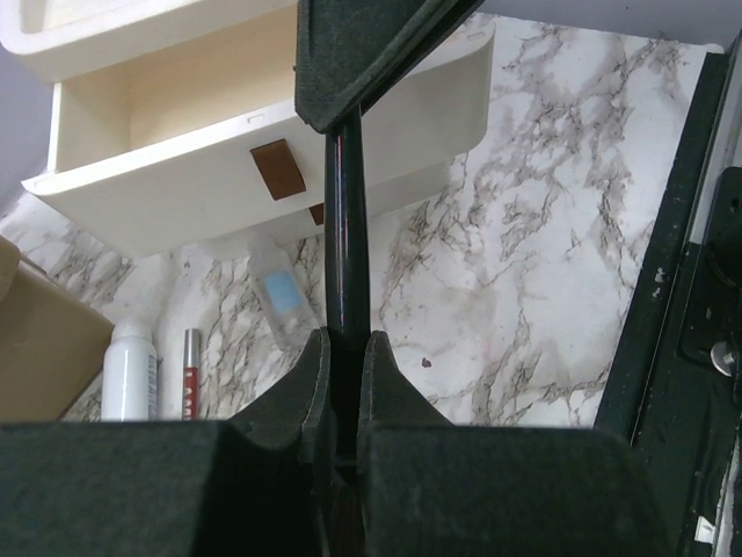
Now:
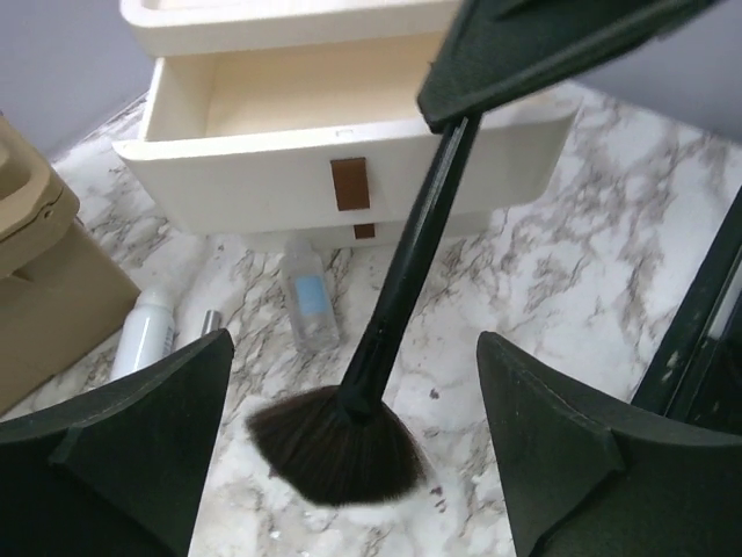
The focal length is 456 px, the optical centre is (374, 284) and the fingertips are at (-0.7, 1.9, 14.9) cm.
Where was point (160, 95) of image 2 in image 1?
[63, 123]
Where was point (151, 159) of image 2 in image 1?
[65, 190]
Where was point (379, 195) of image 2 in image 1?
[313, 174]
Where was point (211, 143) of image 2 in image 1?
[123, 159]
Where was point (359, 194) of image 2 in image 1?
[290, 178]
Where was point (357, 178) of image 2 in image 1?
[283, 161]
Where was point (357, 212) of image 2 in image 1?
[296, 197]
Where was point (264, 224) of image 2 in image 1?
[207, 230]
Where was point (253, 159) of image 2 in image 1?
[170, 166]
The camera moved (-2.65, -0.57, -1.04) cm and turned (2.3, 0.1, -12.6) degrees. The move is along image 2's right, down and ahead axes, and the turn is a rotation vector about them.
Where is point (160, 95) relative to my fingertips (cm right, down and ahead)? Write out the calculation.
In image 1: (63, 123)
Lens distortion: small
With the camera's turn undone = (63, 123) rotated by (-2.3, -0.1, 12.6) degrees = (107, 80)
Disparity in x = 107 - 160 = -53 px
Pixels from centre = 107 - 374 = -267 px
Depth = (focal length * move right - pixels from centre * move ahead) / disparity = (456 * (-2.65) - (-267) * (-1.04)) / (-53) = (-1208.4 - 277.68) / (-53) = -1486.08 / (-53) = 28.0 cm
Right of the camera: about -13.4 cm
Down from the camera: about -11.7 cm
From the fingertips = (right, down, depth) - fingertips = (-13.4, -11.7, 28.0) - (-0.7, 1.9, 14.9) = (-12.7, -13.6, 13.1) cm
If I closed now, would that point be between the fingertips? no
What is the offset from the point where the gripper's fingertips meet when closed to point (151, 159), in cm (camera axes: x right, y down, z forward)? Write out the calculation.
In image 1: (65, 190)
Lens distortion: small
With the camera's turn undone = (65, 190) rotated by (-2.3, -0.1, 12.6) degrees = (93, 144)
Disparity in x = 93 - 151 = -58 px
Pixels from centre = 93 - 374 = -281 px
Depth = (focal length * move right - pixels from centre * move ahead) / disparity = (456 * (-2.65) - (-281) * (-1.04)) / (-58) = (-1208.4 - 292.24) / (-58) = -1500.64 / (-58) = 25.9 cm
Right of the camera = (x - centre x) * depth / focal length = (151 - 374) * 25.9 / 456 = -12.7 cm
Down from the camera = (y - centre y) * depth / focal length = (159 - 284) * 25.9 / 456 = -7.1 cm
From the fingertips = (right, down, depth) - fingertips = (-12.7, -7.1, 25.9) - (-0.7, 1.9, 14.9) = (-12.0, -9.0, 11.0) cm
If I closed now, would that point be between the fingertips? no
